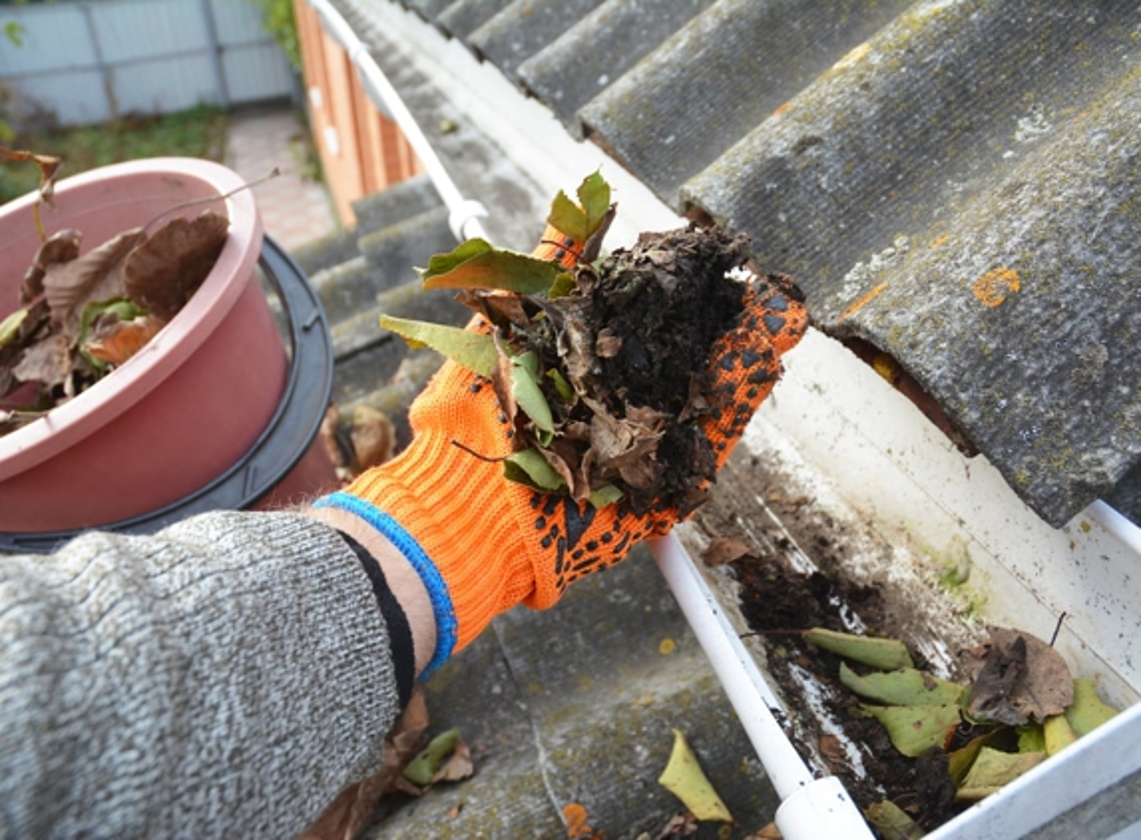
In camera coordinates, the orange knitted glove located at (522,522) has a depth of 0.57 metres.
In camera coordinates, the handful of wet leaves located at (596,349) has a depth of 0.54 metres.
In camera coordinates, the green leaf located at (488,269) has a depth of 0.57 metres.
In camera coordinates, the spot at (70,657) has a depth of 0.43 metres.
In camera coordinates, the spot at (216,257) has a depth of 0.74 metres.
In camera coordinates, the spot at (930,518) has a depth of 0.61 metres.
